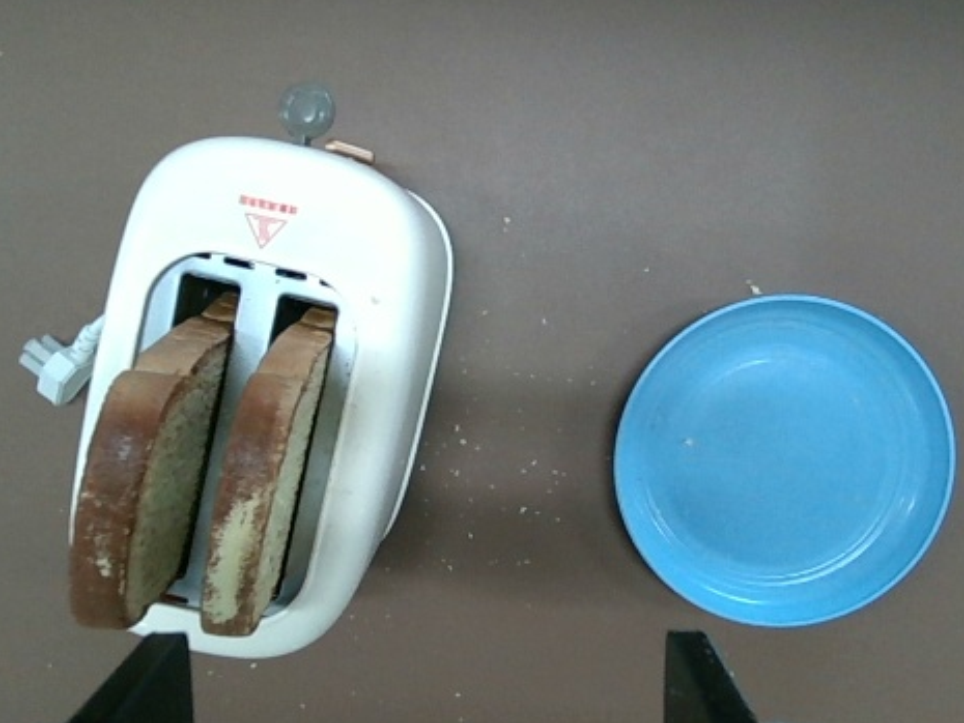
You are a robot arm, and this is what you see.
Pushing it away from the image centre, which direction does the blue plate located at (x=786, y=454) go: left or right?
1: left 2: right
2
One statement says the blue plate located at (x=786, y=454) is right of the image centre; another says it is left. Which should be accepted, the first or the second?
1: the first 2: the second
1
